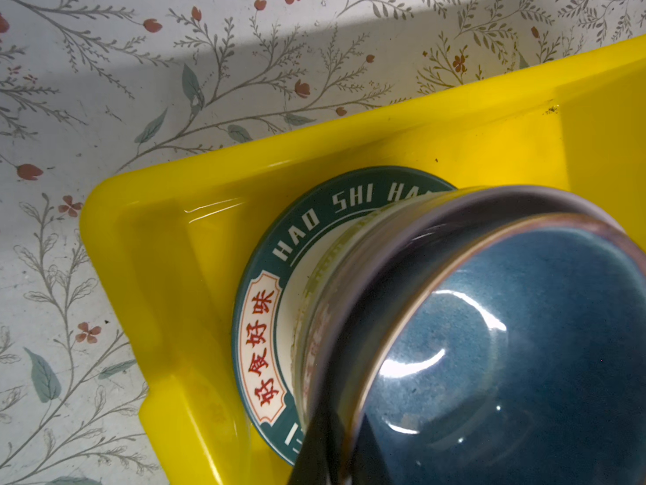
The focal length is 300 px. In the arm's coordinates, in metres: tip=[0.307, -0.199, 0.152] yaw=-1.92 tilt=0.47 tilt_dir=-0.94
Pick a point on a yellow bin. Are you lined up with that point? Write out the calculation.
Yellow bin: pixel (602, 123)
Spot straight below the gripper: (335, 430)
Error right in the image ≈ 0.256 m
Error up in the image ≈ 0.143 m
Image right, in the arm's axes = (cos(yaw), sin(yaw)) = (cos(-1.92), sin(-1.92)) = (-0.342, -0.940)
Image up, in the arm's axes = (-sin(yaw), cos(yaw)) = (0.940, -0.342)
Move = error right × image right + error up × image up = 0.256 × (-0.342, -0.940) + 0.143 × (0.940, -0.342) = (0.047, -0.290) m
New position = tip + move = (0.307, -0.199) + (0.047, -0.290) = (0.354, -0.489) m
Length of the move = √(0.047² + (-0.290)²) = 0.294 m
Lined up (within 0.02 m)? 0.294 ≥ 0.02, so no
